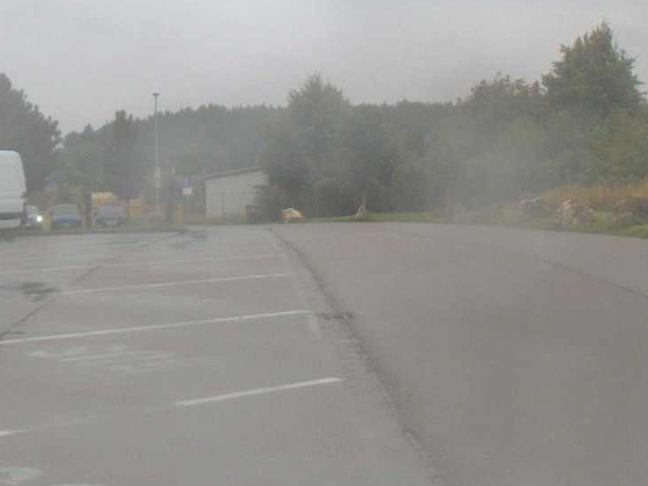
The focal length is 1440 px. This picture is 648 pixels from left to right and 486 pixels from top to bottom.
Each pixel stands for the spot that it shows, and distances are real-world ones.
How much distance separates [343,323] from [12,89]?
129 feet

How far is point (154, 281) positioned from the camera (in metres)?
18.8

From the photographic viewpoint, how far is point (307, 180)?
78236 mm

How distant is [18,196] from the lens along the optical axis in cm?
4332

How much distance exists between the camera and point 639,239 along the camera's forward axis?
83.3 ft

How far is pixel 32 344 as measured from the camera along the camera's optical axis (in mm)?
12278

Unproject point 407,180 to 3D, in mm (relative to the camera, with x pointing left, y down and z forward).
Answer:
(-3662, -2658, 64786)

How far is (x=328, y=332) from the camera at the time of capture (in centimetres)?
1308

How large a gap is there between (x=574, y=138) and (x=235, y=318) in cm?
5630

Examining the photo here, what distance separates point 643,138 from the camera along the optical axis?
67.8 metres

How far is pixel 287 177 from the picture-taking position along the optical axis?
77028 mm

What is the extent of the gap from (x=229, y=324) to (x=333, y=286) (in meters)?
4.41

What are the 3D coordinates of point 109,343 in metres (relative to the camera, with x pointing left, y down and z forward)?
(1.85, 0.83, 12.41)

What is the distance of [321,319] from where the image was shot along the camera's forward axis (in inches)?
565

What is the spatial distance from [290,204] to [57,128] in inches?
1126

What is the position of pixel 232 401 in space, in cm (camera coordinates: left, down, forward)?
(58, 96, 917)
